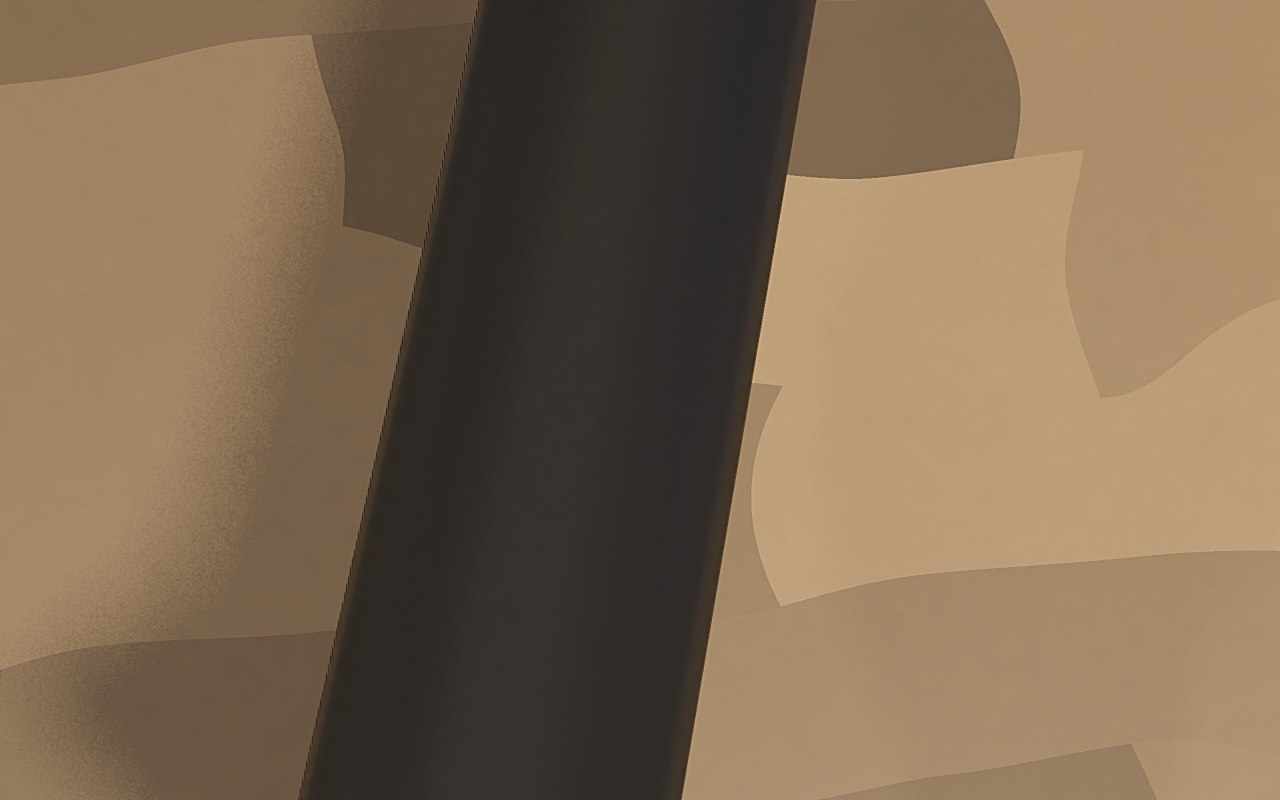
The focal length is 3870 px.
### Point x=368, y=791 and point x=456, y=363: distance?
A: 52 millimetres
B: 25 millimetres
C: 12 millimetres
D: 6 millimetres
A

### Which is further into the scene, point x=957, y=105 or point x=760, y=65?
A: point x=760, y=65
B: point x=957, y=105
B

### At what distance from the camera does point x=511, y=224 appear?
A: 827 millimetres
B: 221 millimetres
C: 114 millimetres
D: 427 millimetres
D

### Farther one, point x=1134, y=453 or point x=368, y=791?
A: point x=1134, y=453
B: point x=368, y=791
A

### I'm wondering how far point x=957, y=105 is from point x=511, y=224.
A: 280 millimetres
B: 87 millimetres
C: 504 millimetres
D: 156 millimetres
A

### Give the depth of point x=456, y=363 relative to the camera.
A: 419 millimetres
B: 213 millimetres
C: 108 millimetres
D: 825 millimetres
A

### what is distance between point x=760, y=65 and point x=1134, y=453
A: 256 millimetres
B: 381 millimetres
A

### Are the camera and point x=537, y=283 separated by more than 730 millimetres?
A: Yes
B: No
B

